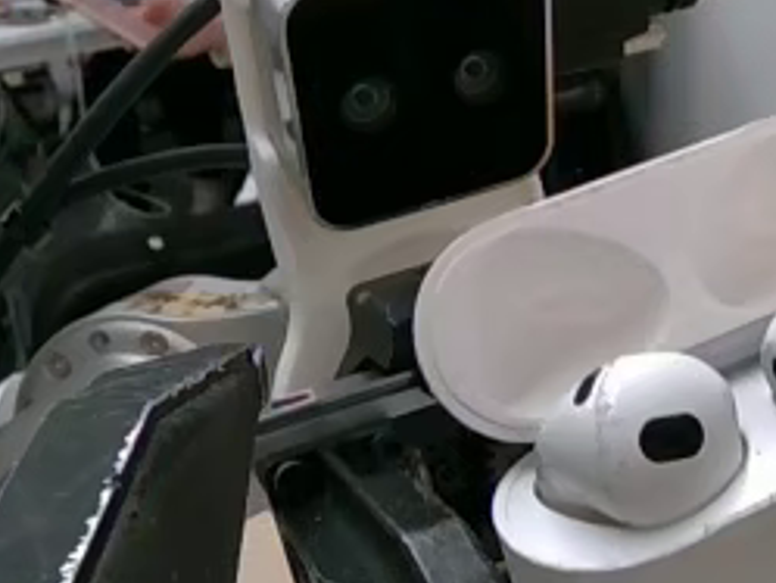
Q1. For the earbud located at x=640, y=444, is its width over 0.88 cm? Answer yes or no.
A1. Yes.

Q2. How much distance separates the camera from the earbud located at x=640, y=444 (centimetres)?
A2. 11.3

